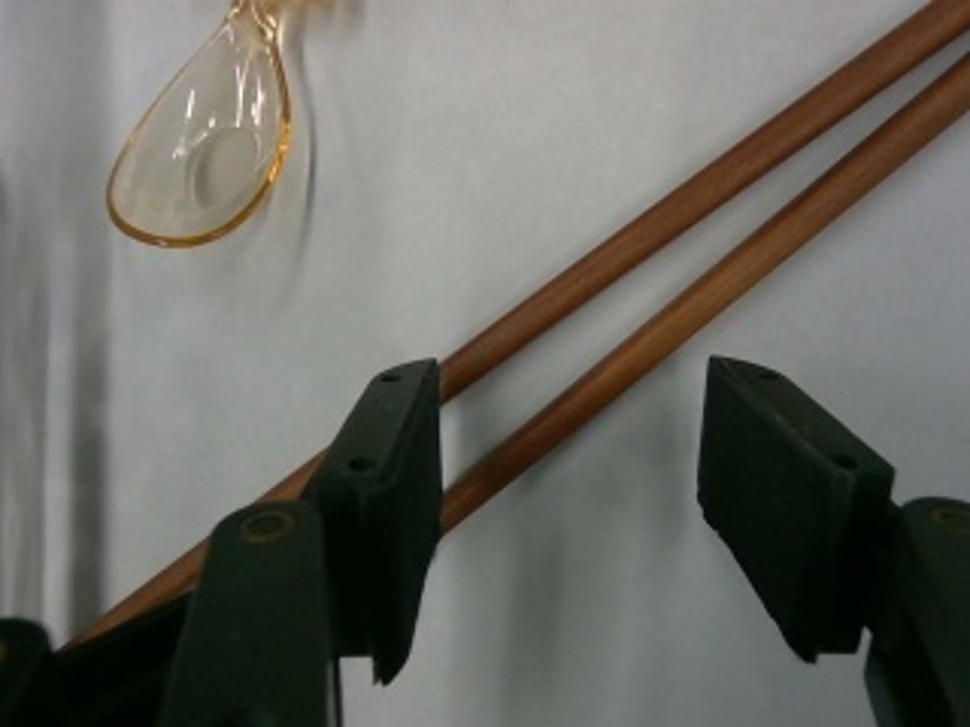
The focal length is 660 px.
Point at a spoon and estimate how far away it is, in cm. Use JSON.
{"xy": [201, 156], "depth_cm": 12.5}
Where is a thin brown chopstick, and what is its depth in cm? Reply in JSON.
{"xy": [901, 43], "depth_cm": 10.8}
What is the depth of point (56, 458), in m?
0.129
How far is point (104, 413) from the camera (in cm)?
12.8
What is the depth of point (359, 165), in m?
0.122
